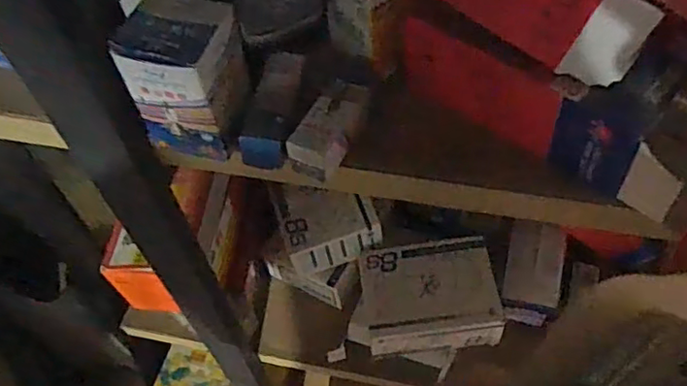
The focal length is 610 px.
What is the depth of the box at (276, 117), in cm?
34.3
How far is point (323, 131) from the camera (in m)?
0.324
